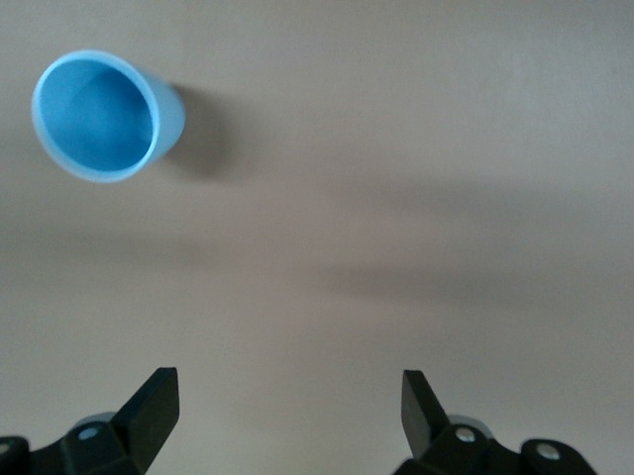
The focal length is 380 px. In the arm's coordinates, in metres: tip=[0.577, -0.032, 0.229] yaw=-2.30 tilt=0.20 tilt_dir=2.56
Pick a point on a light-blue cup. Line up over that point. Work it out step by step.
Light-blue cup: pixel (106, 118)
Spot straight below the gripper: (299, 228)
Gap right in the image ≈ -0.155 m
Gap up in the image ≈ 0.108 m
Image right, in the arm's axes = (cos(yaw), sin(yaw)) = (cos(-2.30), sin(-2.30)) = (-0.666, -0.746)
Image up, in the arm's axes = (-sin(yaw), cos(yaw)) = (0.746, -0.666)
Move = gap right * image right + gap up * image up = -0.155 * (-0.666, -0.746) + 0.108 * (0.746, -0.666) = (0.184, 0.044) m
Goal = tip + move = (0.577, -0.032) + (0.184, 0.044) = (0.761, 0.012) m
Length of the move = sqrt(0.184^2 + 0.044^2) = 0.189 m
Lined up to begin with (within 0.02 m)? 0.189 >= 0.02, so no
